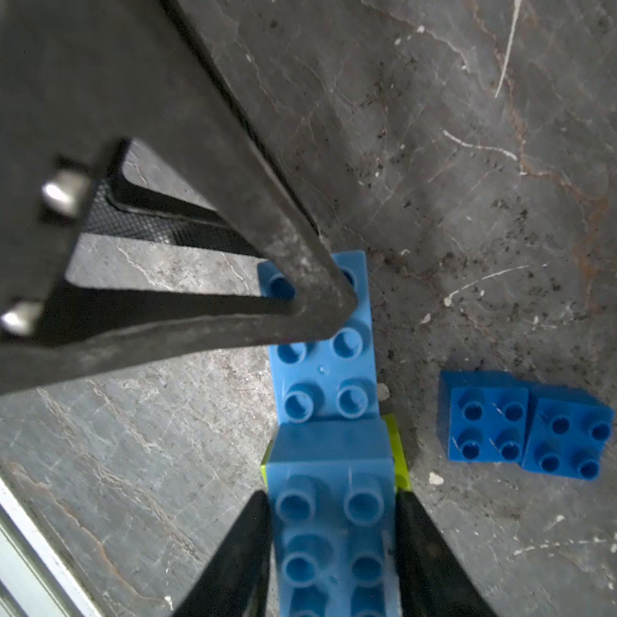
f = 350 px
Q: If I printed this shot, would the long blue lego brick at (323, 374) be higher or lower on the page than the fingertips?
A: Higher.
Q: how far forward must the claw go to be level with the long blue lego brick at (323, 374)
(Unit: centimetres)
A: 1.9 cm.
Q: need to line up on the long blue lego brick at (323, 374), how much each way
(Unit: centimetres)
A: Left by 0.5 cm, up by 2.8 cm.
